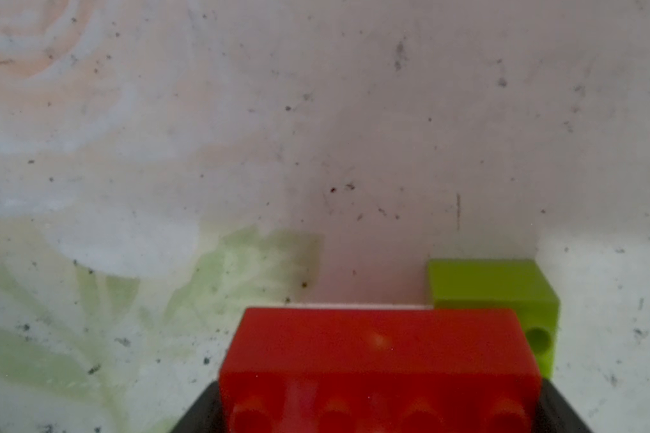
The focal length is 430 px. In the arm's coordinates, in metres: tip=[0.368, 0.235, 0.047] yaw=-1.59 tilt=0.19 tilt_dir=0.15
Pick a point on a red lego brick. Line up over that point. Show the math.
Red lego brick: at (379, 370)
Where the gripper would land: (383, 398)
Offset right in the picture ~ 0.000 m
Offset up in the picture ~ 0.015 m
Picture right, in the arm's axes = (cos(yaw), sin(yaw)) = (cos(-1.59), sin(-1.59)) = (-0.019, -1.000)
Picture up, in the arm's axes = (-sin(yaw), cos(yaw)) = (1.000, -0.019)
Move = offset right * picture right + offset up * picture up = 0.000 * (-0.019, -1.000) + 0.015 * (1.000, -0.019) = (0.015, 0.000) m
Goal = tip + move = (0.368, 0.235) + (0.015, 0.000) = (0.383, 0.235) m
Length of the move = sqrt(0.015**2 + 0.000**2) = 0.015 m
Lined up before moving (within 0.02 m)? 0.015 < 0.02, so yes
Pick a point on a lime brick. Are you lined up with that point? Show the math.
Lime brick: at (491, 290)
Where the gripper would land: (383, 398)
Offset right in the picture ~ 0.028 m
Offset up in the picture ~ 0.013 m
Picture right, in the arm's axes = (cos(yaw), sin(yaw)) = (cos(-1.59), sin(-1.59)) = (-0.019, -1.000)
Picture up, in the arm's axes = (-sin(yaw), cos(yaw)) = (1.000, -0.019)
Move = offset right * picture right + offset up * picture up = 0.028 * (-0.019, -1.000) + 0.013 * (1.000, -0.019) = (0.012, -0.028) m
Goal = tip + move = (0.368, 0.235) + (0.012, -0.028) = (0.380, 0.207) m
Length of the move = sqrt(0.012**2 + (-0.028)**2) = 0.030 m
Lined up (within 0.02 m)? 0.030 >= 0.02, so no
